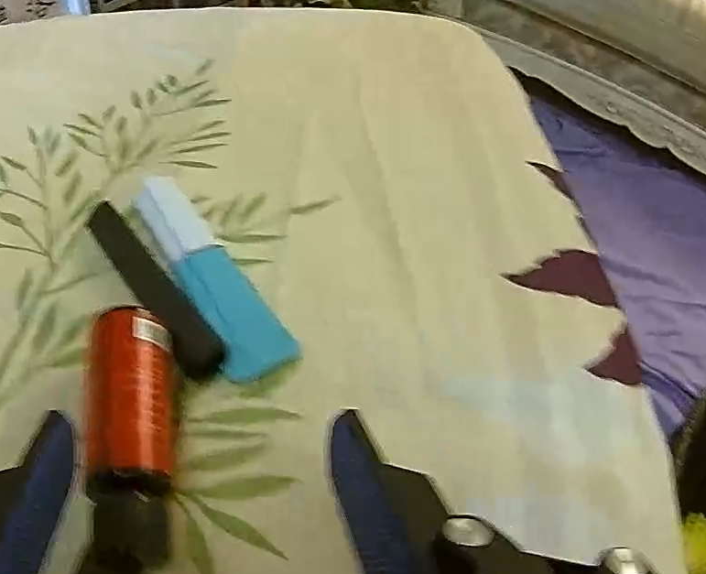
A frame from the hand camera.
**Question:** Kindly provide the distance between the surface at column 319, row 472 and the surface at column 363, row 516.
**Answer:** It comes to 5.1 centimetres.

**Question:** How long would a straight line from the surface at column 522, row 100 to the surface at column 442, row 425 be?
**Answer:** Around 21.8 centimetres, point to point.

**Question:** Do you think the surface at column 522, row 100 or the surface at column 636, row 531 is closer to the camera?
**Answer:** Closer: the surface at column 636, row 531

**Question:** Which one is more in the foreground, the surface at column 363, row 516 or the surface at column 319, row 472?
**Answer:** The surface at column 363, row 516 is nearer.

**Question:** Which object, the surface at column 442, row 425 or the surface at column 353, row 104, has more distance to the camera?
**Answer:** The surface at column 353, row 104 is the farther one.

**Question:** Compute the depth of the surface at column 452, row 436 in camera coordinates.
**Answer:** Depth: 15.8 centimetres.

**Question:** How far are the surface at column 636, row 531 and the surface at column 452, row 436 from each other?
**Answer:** It comes to 6.7 centimetres.

